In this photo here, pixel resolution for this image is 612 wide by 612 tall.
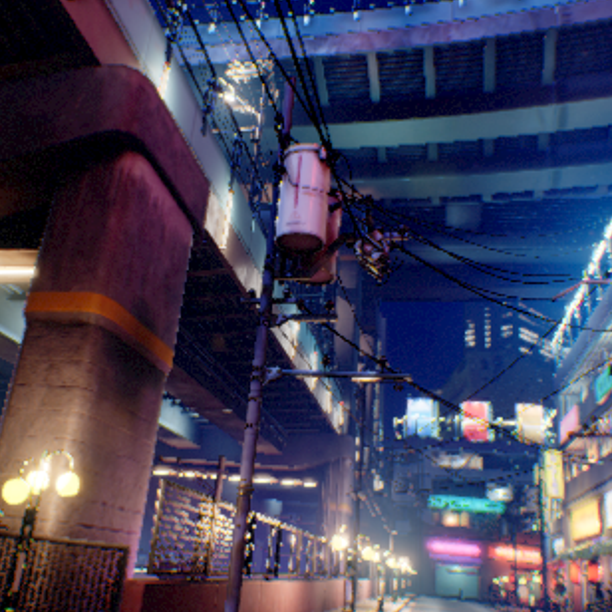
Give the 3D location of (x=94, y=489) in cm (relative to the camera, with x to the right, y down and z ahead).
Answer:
(-332, 286, 969)

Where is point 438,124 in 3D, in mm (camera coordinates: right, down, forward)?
(6673, -9350, 33252)

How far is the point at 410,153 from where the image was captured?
38251 millimetres

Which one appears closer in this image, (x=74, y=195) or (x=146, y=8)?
(x=74, y=195)

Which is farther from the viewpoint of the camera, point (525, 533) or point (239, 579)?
point (525, 533)

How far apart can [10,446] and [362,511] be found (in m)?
45.9

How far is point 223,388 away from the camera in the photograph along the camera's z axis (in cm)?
2881

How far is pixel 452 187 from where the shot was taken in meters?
38.5

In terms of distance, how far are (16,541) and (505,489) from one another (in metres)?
67.3

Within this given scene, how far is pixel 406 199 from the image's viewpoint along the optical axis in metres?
43.3

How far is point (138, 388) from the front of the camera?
11166 mm

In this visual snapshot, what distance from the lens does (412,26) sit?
3096cm

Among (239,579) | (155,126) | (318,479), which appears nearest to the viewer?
(239,579)

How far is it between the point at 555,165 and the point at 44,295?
107 feet

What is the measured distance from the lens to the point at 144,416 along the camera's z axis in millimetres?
11410

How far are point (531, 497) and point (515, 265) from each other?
1910 centimetres

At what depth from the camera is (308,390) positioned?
3130cm

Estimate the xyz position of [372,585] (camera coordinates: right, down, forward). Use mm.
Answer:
(3899, 16885, 38777)

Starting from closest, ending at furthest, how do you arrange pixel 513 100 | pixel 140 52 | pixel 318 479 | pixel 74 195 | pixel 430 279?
1. pixel 74 195
2. pixel 140 52
3. pixel 513 100
4. pixel 318 479
5. pixel 430 279

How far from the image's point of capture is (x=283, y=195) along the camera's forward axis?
401 inches

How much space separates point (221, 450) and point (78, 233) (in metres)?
32.4

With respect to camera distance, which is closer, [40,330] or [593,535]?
[40,330]

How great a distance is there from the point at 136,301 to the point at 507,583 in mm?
64784
